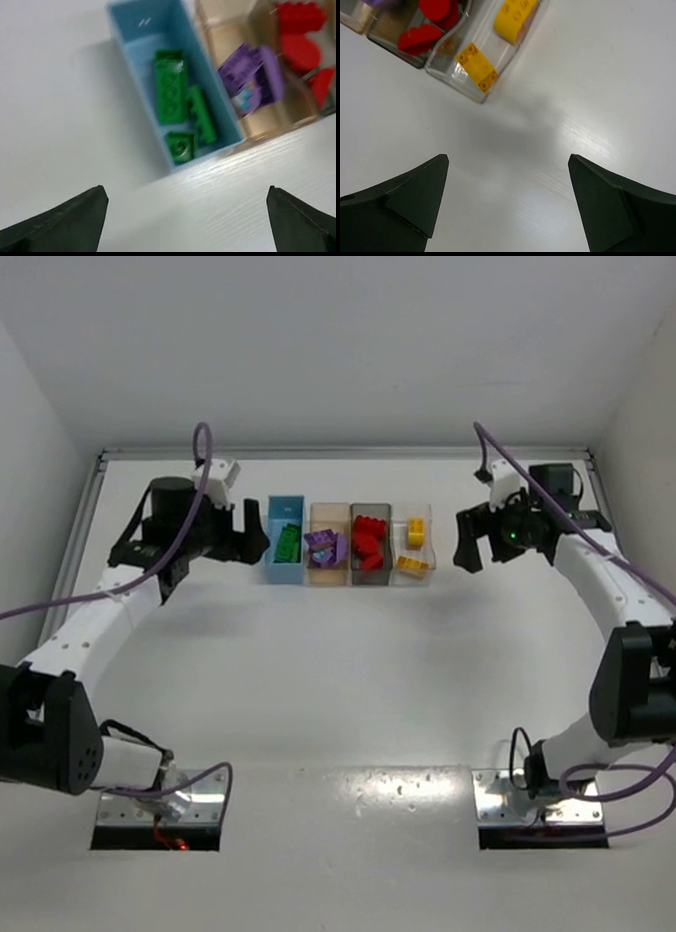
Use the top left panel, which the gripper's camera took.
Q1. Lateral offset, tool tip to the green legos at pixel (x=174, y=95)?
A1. Left 18 millimeters

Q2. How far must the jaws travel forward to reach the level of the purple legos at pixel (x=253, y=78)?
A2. 197 millimeters

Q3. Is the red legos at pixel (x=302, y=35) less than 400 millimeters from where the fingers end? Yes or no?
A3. Yes

